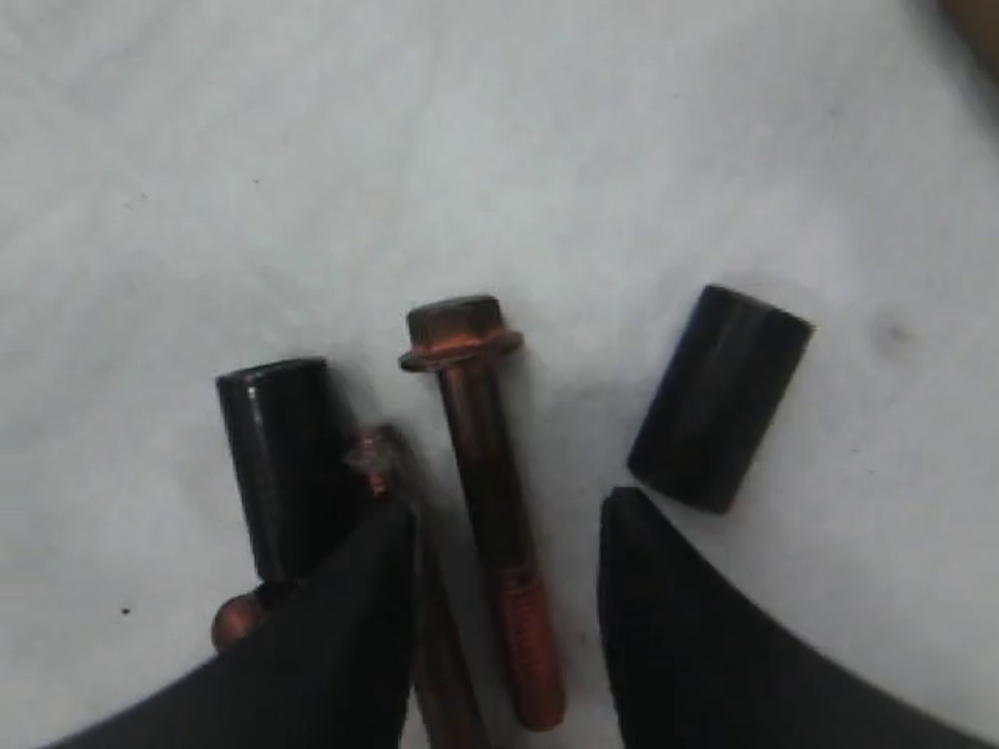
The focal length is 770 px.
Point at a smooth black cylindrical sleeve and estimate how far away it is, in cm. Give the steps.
Location: (721, 398)
Endpoints: (669, 497), (763, 301)
Size in pixels = √((763 − 669)² + (497 − 301)²) = 217 px
Physical size ≈ 3.4 cm
Distance = focal length × physical size ÷ size in pixels = 770 × 3.4 ÷ 217 = 12.1 cm
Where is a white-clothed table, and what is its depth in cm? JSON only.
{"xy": [236, 156], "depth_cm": 13.1}
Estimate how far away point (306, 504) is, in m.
0.124
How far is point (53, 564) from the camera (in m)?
0.140
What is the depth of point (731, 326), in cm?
12.0
